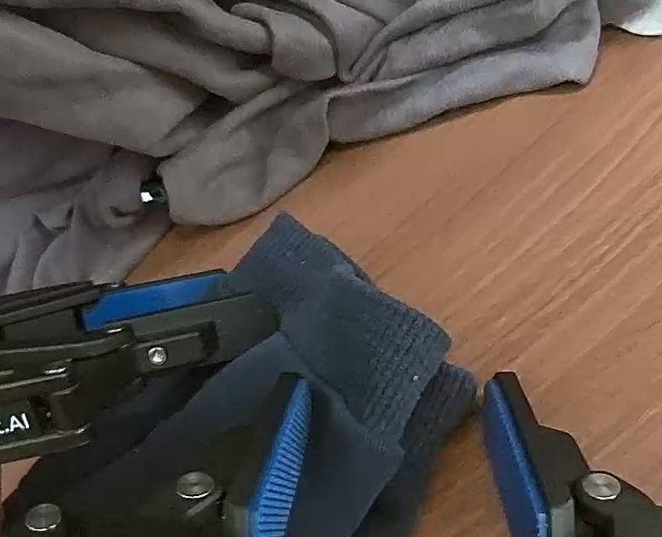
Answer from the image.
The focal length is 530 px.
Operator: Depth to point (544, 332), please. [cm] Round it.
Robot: Maybe 13 cm.
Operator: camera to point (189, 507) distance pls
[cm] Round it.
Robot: Depth: 7 cm.
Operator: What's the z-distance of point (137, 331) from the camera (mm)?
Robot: Roughly 133 mm.
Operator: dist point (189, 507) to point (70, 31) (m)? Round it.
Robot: That's roughly 0.18 m.
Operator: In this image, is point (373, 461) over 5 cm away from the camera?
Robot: yes
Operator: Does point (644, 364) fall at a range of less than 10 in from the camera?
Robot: yes
